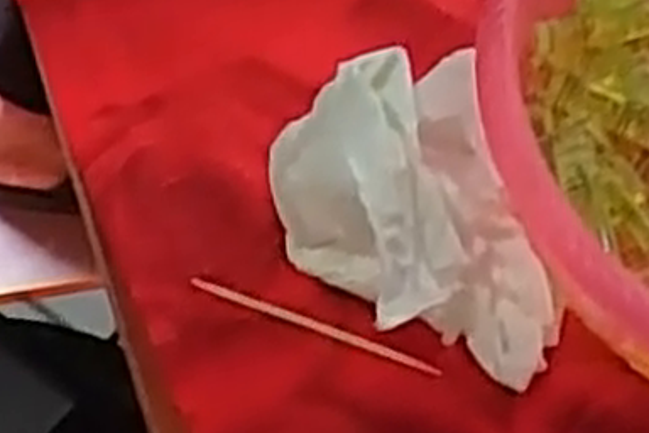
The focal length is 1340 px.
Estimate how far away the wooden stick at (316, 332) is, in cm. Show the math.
Opposite edges: (190, 281), (440, 372)
True size ≈ 6.4 cm
Apparent size = √((440 - 190)² + (372 - 281)²) = 266 px
Depth = focal length · true size / apparent size = 1340 · 6.4 / 266 = 32.2 cm
